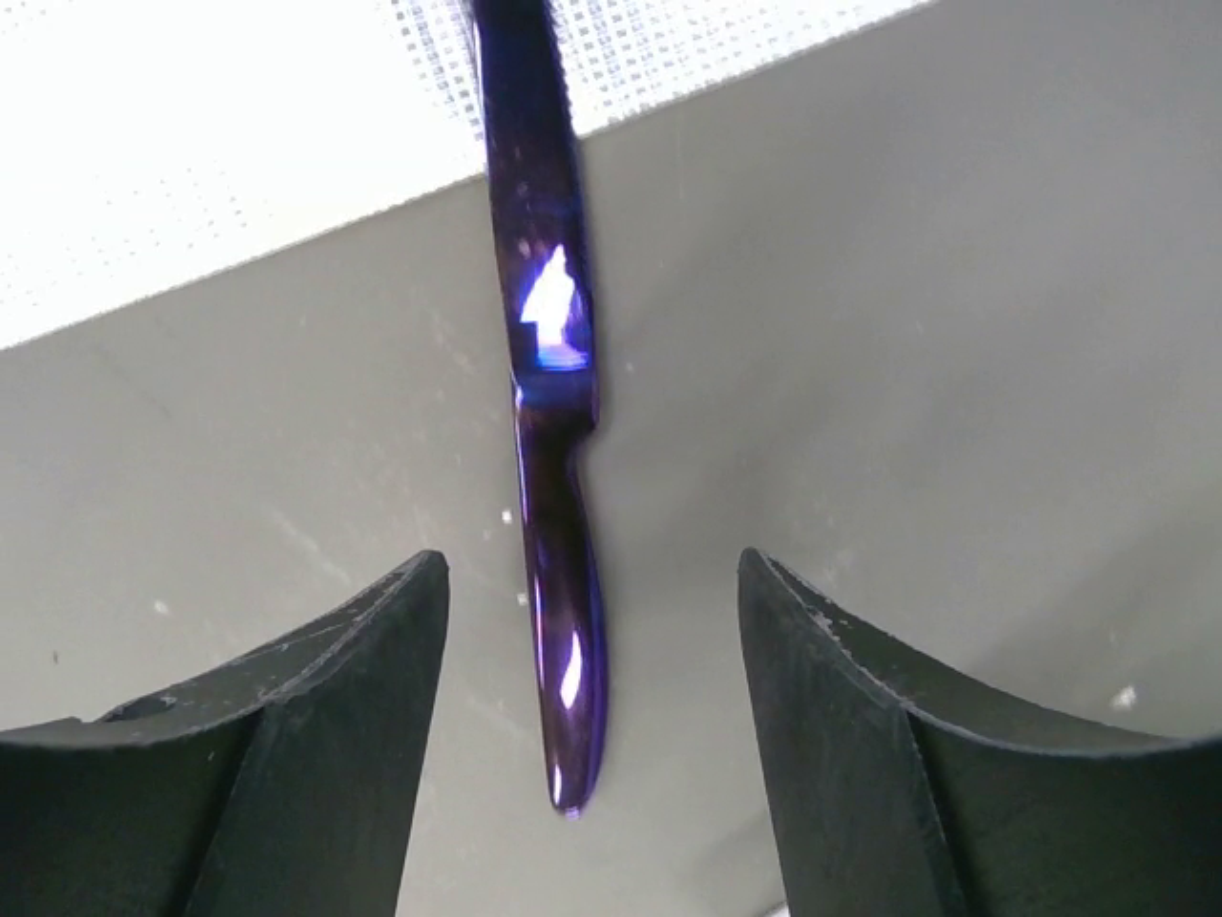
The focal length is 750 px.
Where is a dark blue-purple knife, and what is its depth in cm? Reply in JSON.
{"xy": [527, 128], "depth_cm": 14.9}
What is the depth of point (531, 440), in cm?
16.6
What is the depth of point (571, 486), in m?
0.169
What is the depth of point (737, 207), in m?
0.154
